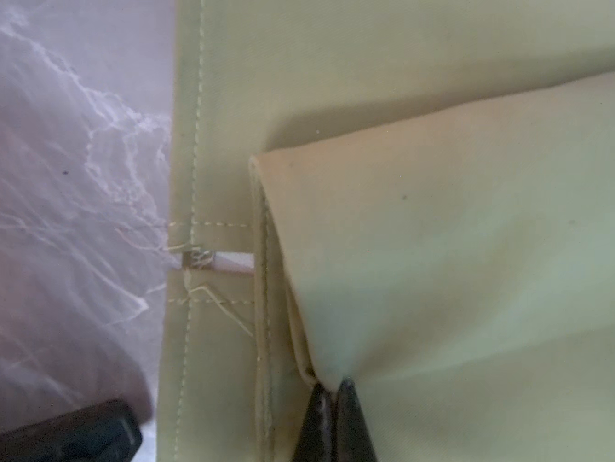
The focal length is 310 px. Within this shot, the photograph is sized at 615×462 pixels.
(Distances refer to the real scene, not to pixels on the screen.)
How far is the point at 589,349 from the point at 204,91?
144 millimetres

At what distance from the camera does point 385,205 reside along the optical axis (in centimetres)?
9.2

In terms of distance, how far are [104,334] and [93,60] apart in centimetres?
7.9

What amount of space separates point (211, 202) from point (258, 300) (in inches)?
1.27

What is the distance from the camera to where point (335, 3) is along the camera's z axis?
93mm

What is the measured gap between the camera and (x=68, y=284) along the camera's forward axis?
104mm

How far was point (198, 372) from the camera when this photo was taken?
0.105 metres

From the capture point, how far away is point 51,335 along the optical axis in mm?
105

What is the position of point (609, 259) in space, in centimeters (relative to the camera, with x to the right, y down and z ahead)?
(9.5, 0.8, 8.9)

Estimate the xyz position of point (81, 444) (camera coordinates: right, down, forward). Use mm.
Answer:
(-59, 53, 89)

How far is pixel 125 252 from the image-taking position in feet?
0.339

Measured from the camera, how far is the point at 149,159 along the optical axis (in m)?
0.101

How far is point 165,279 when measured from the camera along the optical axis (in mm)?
104

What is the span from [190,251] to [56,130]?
0.170 feet

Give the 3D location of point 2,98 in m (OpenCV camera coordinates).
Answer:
(-0.090, -0.037, 0.100)

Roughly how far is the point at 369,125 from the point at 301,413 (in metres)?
0.090

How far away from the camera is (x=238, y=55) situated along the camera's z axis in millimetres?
96

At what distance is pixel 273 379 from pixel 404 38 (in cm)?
11.0
